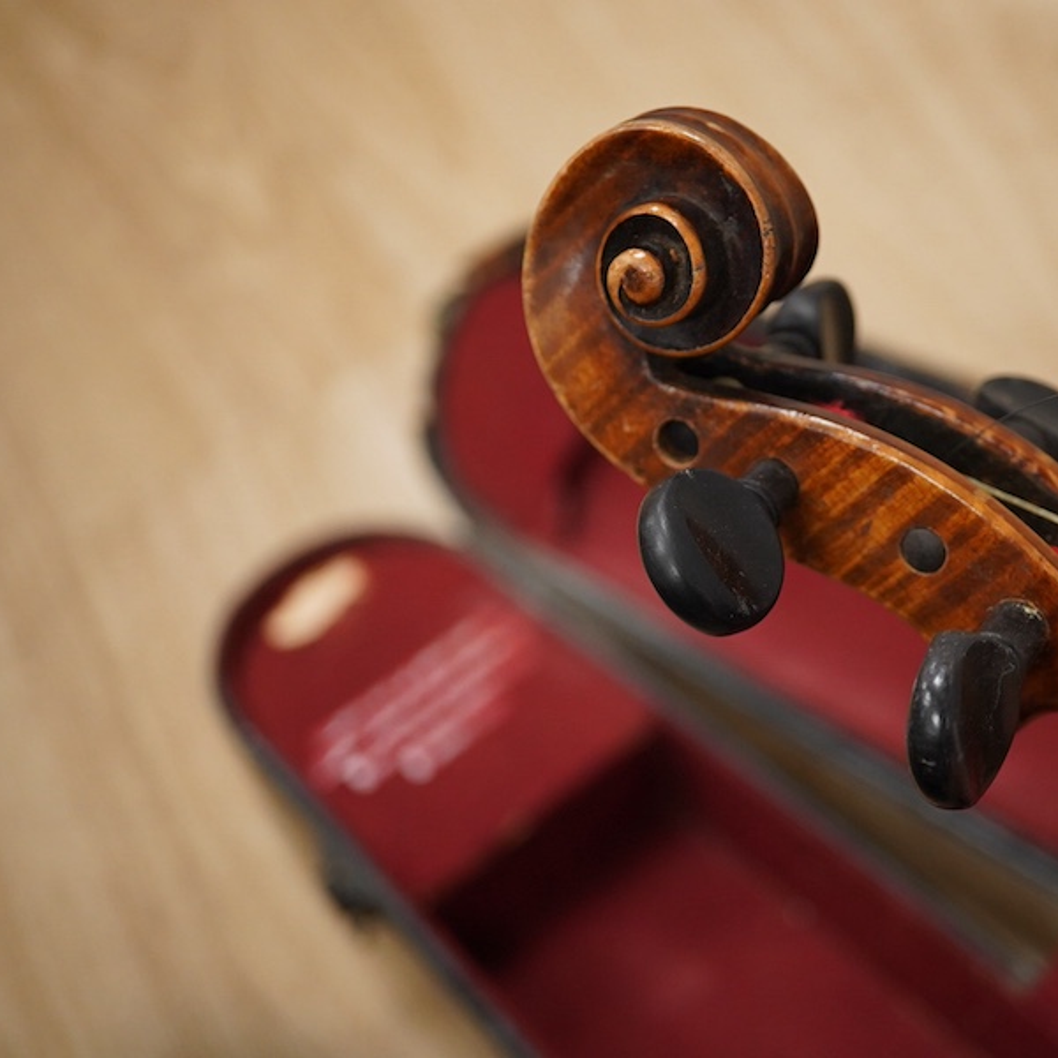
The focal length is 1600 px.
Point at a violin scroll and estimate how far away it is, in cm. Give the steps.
Position in the image: (683, 226)
Edges: (552, 187), (806, 268)
Size in pixels = √((806 − 552)² + (268 − 187)²) = 267 px
Physical size ≈ 3.8 cm
Depth = focal length × physical size / size in pixels = 1600 × 3.8 / 267 = 22.8 cm
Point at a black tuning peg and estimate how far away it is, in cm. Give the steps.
Position in the image: (970, 704)
Edges: (931, 801), (1013, 602)
Size in pixels = √((1013 − 931)² + (801 − 602)²) = 215 px
Physical size ≈ 2.8 cm
Depth = focal length × physical size / size in pixels = 1600 × 2.8 / 215 = 20.8 cm
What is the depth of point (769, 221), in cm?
21.9
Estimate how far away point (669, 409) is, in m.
0.253
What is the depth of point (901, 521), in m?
0.242
